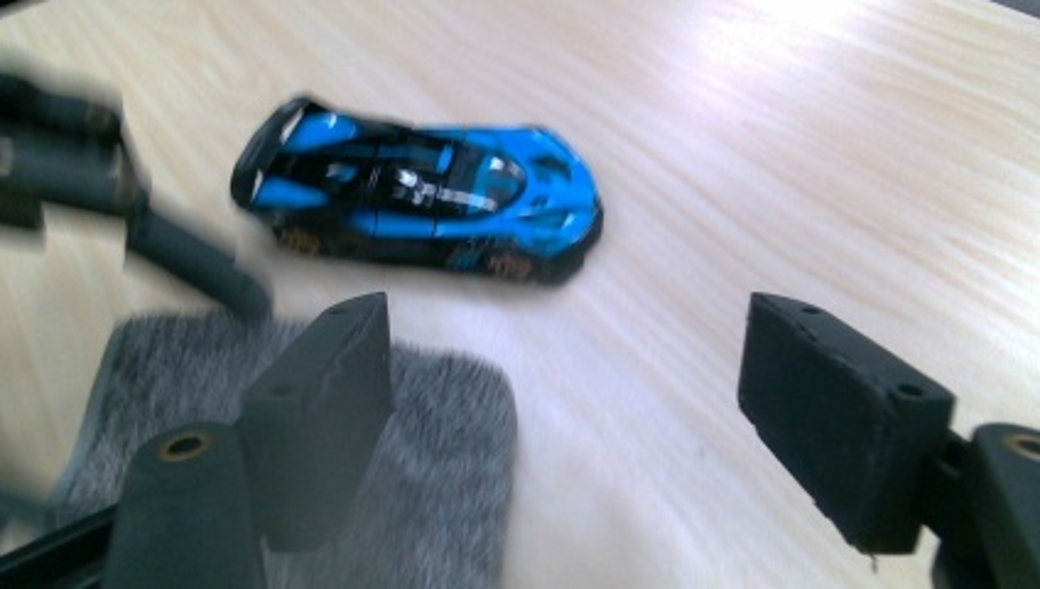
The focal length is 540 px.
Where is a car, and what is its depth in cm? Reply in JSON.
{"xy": [423, 195], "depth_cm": 21.2}
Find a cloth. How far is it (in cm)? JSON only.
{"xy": [447, 479], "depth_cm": 16.0}
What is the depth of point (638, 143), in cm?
25.8
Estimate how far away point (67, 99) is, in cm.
13.3
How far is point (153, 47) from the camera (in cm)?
33.1
